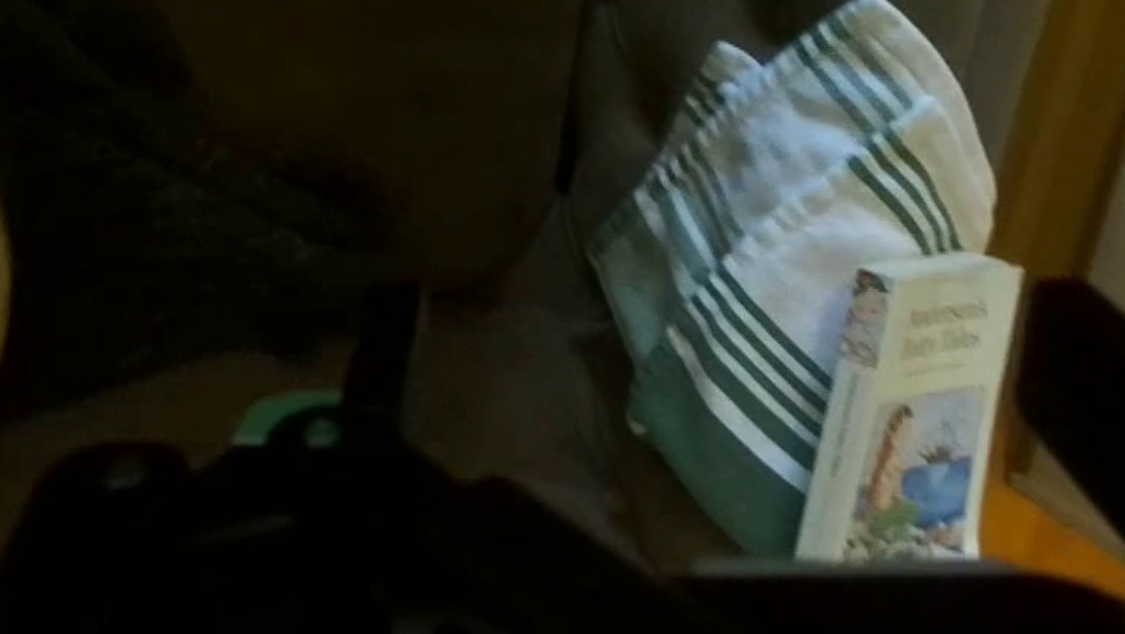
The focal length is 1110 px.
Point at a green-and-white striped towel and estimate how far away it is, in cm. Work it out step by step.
Pixel: (821, 173)
Opposite edges: (656, 447), (920, 34)
Apparent span = sqrt((920 - 656)^2 + (447 - 34)^2) = 490 px
Real span ≈ 27.1 cm
Depth = focal length * real span / apparent span = 1110 * 27.1 / 490 = 61.4 cm
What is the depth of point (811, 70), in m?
0.60
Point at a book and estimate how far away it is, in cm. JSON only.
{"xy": [895, 491], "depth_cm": 60.3}
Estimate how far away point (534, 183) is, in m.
0.83
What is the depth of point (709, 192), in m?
0.63
